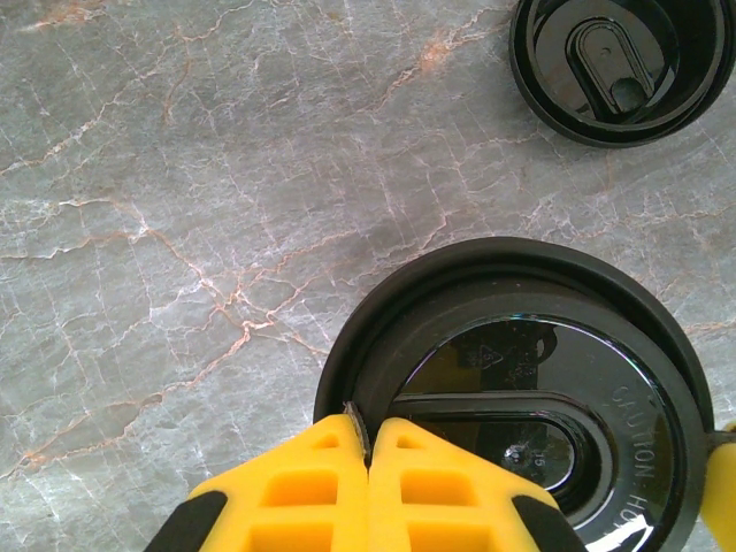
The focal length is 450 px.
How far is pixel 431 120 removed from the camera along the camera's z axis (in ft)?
0.680

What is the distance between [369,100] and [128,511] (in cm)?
23.1

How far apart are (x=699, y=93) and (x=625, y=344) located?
153 mm

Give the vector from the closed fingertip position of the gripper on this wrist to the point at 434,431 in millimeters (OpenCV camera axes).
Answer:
(14, -2, 3)

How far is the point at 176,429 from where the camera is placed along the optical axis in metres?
0.219

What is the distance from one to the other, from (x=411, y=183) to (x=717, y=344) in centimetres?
16.8

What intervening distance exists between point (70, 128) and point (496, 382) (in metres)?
0.217

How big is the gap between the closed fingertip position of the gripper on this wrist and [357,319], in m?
0.027

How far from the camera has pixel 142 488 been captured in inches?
8.70

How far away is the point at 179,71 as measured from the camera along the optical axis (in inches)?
8.06

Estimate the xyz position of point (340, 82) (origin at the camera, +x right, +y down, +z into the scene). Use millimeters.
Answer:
(-10, -89, 206)

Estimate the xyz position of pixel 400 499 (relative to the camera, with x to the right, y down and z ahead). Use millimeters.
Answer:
(5, 31, 63)

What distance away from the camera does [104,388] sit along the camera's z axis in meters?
0.217

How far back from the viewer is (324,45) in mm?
204

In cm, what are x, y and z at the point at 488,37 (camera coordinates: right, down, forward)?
(5.7, -10.9, 20.4)

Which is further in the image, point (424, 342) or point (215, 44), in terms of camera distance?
point (215, 44)

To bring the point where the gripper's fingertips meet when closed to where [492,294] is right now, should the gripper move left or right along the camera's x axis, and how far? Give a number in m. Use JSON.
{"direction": "right", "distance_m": 0.025}

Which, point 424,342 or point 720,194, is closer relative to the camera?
point 424,342

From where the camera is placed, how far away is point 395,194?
0.210m

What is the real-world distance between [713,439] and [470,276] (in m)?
0.062

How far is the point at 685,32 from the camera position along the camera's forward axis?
194 millimetres

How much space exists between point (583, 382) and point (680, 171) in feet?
0.562

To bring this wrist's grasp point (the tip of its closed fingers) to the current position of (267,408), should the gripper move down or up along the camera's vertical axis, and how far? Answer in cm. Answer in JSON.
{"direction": "down", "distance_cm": 2.9}

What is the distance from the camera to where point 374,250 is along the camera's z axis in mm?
212

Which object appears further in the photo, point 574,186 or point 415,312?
point 574,186
